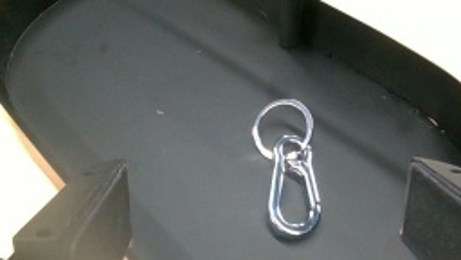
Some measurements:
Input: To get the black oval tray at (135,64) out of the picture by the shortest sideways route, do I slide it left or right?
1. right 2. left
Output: 2.
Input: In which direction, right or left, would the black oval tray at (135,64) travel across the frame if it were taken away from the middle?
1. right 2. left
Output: 2.
